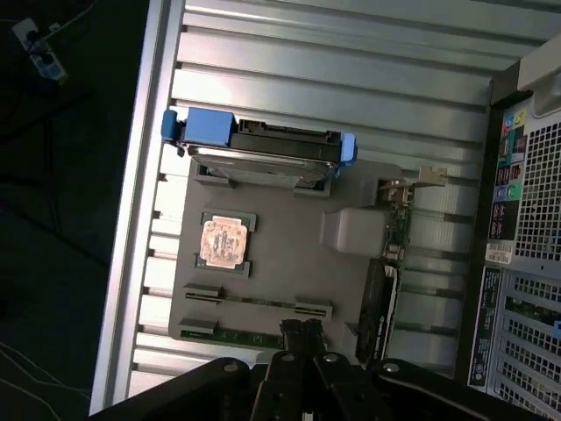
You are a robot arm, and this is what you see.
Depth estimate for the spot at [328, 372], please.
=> 3.9 inches
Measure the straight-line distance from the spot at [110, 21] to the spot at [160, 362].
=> 51.3 inches
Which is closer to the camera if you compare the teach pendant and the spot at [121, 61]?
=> Not in the image
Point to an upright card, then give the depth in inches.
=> [383, 293], 11.0 inches
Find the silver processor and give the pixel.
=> [224, 241]
